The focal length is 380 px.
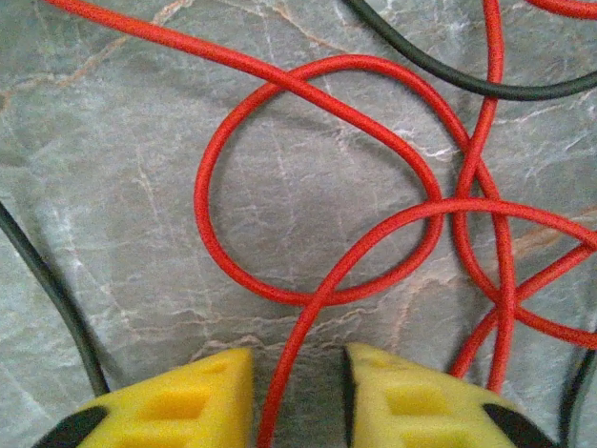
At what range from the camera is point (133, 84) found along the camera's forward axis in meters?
0.09

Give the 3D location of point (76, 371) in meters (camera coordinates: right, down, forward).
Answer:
(-0.056, 0.037, 0.093)

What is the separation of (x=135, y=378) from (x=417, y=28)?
0.11 metres

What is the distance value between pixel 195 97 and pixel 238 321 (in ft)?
0.19

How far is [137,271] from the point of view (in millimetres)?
93

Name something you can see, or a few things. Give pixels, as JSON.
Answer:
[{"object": "red cable", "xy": [319, 281]}]

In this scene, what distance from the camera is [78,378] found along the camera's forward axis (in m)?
0.09

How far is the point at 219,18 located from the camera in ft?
0.30

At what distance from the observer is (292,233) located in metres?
0.09

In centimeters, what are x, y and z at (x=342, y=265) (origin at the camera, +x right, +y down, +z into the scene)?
(1.0, 1.0, 8.7)

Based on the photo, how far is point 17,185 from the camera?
3.59 inches

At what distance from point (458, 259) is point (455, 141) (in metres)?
0.03

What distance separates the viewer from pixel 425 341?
0.10 metres

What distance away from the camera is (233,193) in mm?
93

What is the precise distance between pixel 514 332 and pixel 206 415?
7.9 cm
